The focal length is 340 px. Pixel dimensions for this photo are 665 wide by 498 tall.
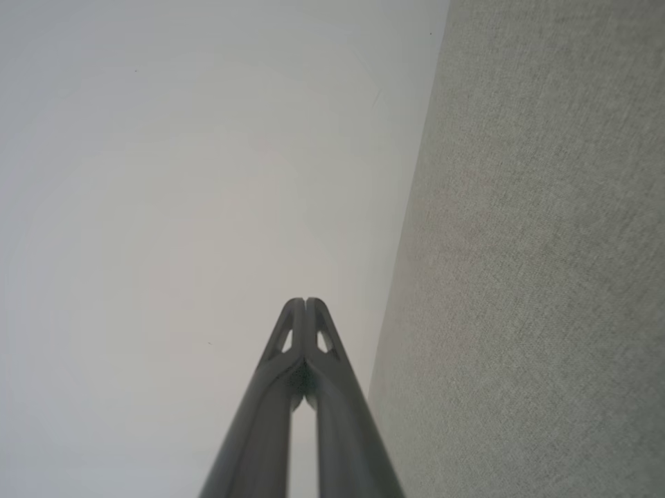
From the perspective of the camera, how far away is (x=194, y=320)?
1.955 feet

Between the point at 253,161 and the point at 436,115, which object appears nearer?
the point at 436,115

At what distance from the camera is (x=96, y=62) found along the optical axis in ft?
1.439

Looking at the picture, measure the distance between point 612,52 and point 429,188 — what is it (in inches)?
7.08

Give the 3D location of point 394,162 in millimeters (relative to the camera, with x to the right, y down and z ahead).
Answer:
(100, -141, 581)

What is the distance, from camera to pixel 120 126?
0.471m

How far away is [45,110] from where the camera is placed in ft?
1.422

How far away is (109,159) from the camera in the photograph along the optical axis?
478 millimetres

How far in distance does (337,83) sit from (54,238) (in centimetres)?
49.1

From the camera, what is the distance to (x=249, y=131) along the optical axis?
0.527 m

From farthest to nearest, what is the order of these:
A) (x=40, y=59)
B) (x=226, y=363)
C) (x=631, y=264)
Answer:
(x=226, y=363) → (x=40, y=59) → (x=631, y=264)

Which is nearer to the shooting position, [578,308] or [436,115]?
[578,308]

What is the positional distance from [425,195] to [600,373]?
0.708 ft

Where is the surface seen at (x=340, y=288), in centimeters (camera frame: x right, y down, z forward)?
(1.5, 7.8, 67.2)

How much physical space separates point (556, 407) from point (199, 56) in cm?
54.7

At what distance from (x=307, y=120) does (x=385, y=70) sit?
0.130 metres

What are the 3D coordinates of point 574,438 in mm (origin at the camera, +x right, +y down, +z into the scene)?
(108, 84, 151)

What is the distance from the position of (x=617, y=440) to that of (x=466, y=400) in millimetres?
105

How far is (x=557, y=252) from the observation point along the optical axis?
16.6cm

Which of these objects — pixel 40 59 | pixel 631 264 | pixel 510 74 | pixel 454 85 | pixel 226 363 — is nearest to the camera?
pixel 631 264

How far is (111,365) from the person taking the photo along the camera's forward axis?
1.974ft

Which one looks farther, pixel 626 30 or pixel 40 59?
pixel 40 59

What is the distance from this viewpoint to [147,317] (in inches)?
22.65
